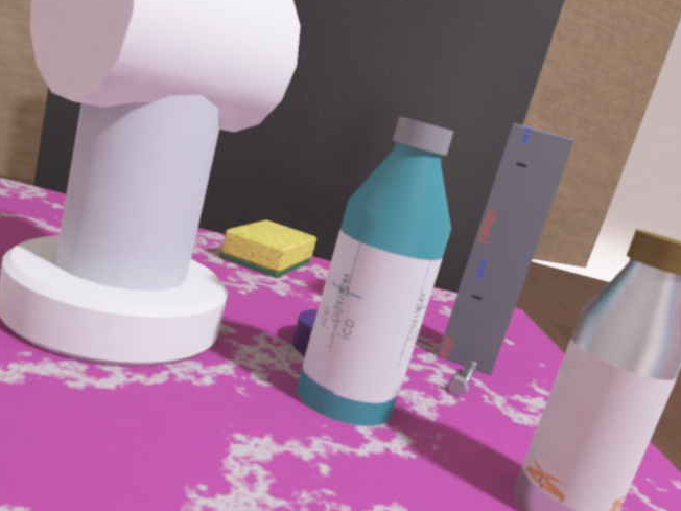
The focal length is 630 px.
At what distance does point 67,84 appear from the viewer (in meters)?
0.319

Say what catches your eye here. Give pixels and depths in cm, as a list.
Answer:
- bolt [462, 379]: 42.0 cm
- sponge [267, 248]: 57.2 cm
- bottle [610, 391]: 27.9 cm

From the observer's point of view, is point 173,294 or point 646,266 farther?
point 173,294

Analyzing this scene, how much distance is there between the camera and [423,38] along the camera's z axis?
0.874m

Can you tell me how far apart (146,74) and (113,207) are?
7.5cm

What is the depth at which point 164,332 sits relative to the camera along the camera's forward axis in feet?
1.125

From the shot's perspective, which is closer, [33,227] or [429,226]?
[429,226]

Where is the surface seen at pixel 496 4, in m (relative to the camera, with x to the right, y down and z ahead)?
(0.215, -0.345, 0.867)

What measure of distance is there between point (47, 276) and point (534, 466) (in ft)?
0.895

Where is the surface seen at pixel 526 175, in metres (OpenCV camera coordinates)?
(0.134, -0.058, 0.450)

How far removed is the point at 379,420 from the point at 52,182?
73.1 centimetres

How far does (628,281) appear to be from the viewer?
28.3 centimetres

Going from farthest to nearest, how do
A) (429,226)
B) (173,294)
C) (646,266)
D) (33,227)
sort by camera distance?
(33,227), (173,294), (429,226), (646,266)

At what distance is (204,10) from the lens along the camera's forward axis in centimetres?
31.2

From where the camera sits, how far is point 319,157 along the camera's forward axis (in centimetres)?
90.8

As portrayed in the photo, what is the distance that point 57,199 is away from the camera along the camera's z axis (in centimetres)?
63.8

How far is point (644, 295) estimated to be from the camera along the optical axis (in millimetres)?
276

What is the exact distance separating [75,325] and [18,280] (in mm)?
42
